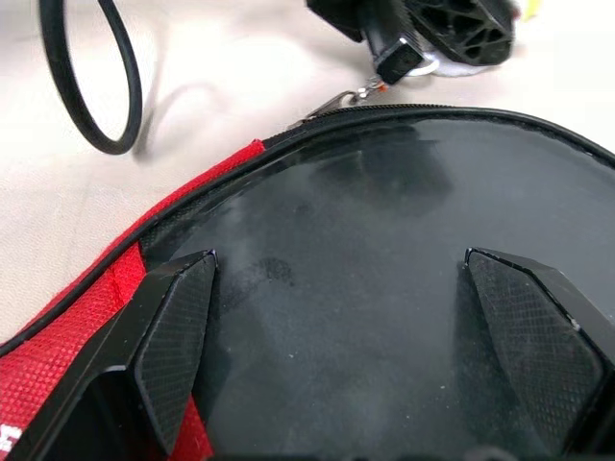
[request] Are the camera and the small metal clasp @ column 351, row 96 separated by more than 0.1 metres?
A) No B) Yes
[reply] B) Yes
[request] How far into the scene is the spot at column 605, row 265, counting from the camera?
A) 0.055 metres B) 0.111 metres C) 0.158 metres D) 0.078 metres
[reply] B) 0.111 metres
[request] Can you tell how far the spot at column 550, row 145 is from the camera?
A) 0.069 metres B) 0.137 metres C) 0.097 metres D) 0.194 metres
[reply] B) 0.137 metres
[request] Can you estimate how far the small metal clasp @ column 351, row 96 is from the spot at column 398, row 226?
A) 0.075 metres B) 0.122 metres C) 0.200 metres
[reply] A) 0.075 metres
[request] Which one is less deep in the scene, the spot at column 398, row 226 or the spot at column 443, row 110?
A) the spot at column 443, row 110 B) the spot at column 398, row 226
[reply] B) the spot at column 398, row 226
